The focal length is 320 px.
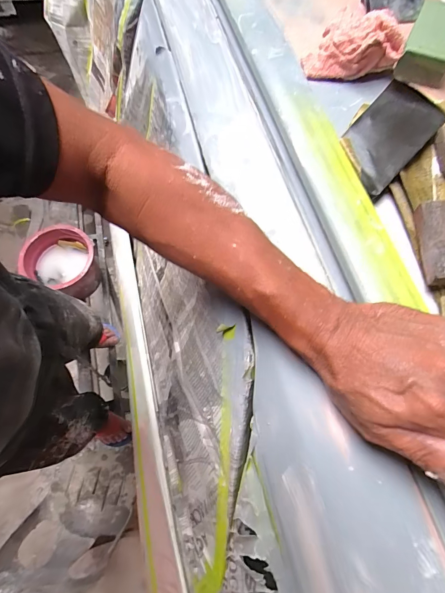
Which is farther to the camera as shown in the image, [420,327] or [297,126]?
[297,126]

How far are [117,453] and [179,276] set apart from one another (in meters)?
1.344

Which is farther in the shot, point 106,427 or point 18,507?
point 18,507

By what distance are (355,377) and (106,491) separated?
1596mm

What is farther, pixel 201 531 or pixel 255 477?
pixel 201 531

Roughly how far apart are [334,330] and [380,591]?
0.188 metres

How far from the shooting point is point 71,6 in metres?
0.997

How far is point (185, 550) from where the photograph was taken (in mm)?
529

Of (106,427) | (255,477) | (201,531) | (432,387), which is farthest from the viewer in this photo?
(106,427)

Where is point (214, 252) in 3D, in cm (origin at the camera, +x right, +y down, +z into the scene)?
(-0.7, -3.5, 25.4)

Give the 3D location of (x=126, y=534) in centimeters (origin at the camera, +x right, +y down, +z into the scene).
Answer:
(-51.9, 129.0, 170.1)

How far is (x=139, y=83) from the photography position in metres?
0.604

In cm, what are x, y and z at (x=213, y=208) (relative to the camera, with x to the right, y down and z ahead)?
(-0.7, -6.9, 25.3)

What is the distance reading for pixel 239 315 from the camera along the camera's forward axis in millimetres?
328

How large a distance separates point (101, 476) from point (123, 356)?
2.502ft

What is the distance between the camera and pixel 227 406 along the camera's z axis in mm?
343

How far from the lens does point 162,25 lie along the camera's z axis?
490mm

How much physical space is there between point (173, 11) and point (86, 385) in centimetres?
120.8

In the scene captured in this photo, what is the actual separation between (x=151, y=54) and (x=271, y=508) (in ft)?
2.139

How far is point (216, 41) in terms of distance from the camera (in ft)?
1.432

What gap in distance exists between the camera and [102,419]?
1.174 meters

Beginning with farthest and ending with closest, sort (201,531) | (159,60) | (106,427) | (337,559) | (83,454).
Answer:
(83,454) → (106,427) → (159,60) → (201,531) → (337,559)

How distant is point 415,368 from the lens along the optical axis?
0.201 m
